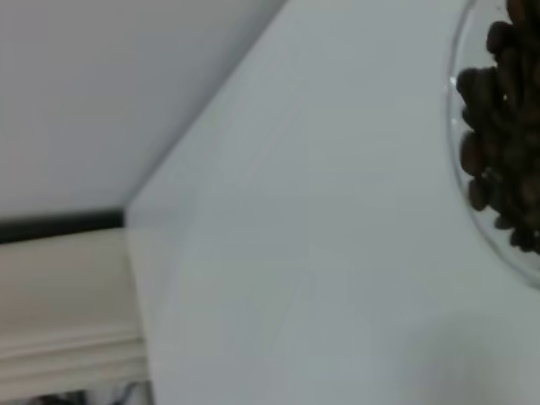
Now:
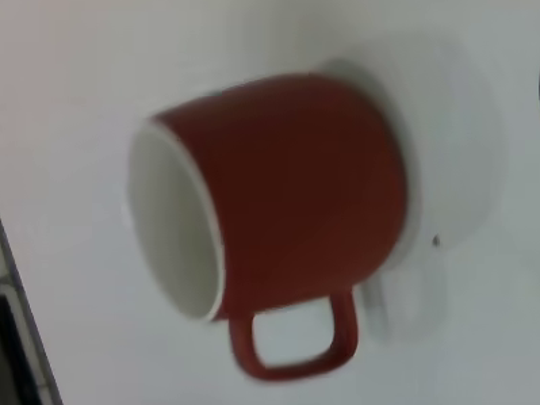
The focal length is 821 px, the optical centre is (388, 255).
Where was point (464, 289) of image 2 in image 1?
out of view
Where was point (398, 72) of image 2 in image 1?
out of view
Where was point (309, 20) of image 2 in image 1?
[463, 374]
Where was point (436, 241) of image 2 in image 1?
out of view
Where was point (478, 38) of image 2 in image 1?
out of view
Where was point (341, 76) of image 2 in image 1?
out of view
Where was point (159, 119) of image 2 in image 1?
out of view
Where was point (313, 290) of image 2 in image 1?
out of view
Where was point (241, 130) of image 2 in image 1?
out of view
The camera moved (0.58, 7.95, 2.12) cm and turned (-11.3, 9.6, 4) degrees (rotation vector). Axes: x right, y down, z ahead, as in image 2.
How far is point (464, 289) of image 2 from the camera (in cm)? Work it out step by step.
Match in image 1: out of view, so can't triangulate
Estimated depth ≈ 32.4 cm
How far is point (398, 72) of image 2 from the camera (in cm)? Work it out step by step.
Match in image 1: out of view, so can't triangulate
Estimated depth ≈ 31.9 cm
